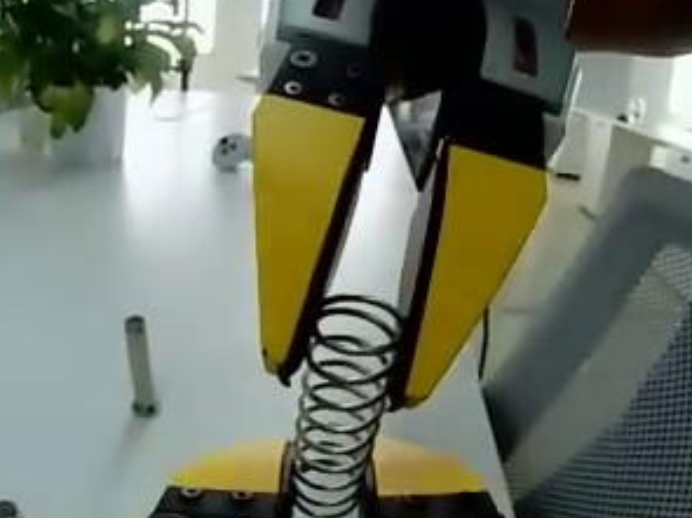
- If you measured straight from pixel x=289, y=326 to the potted plant at x=78, y=52 with a ruler, what would you get?
- 69.5 centimeters
- If you measured straight from pixel x=43, y=137 to pixel x=585, y=343 with a ruler, what would you get?
- 82.3 centimeters
- If you measured straight from pixel x=200, y=202 to pixel x=238, y=151 with a ruler, what would you get?
- 19.3 centimeters
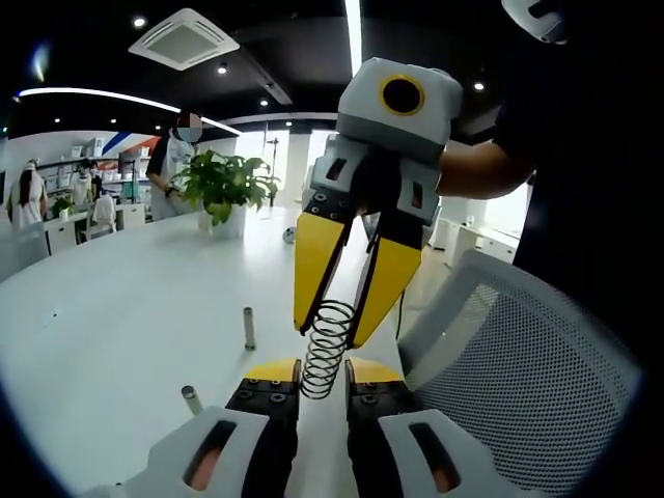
- If you measured straight from pixel x=313, y=116 to pixel x=192, y=405 with a ruler, what would you get?
- 542.7 centimeters
- If you measured straight from pixel x=486, y=169 to pixel x=161, y=359 with a ruler, what would you get?
- 51.1 centimeters
- If you measured straight from pixel x=203, y=98 to pixel x=347, y=137 with a ruler, what would you get?
- 532.7 centimeters
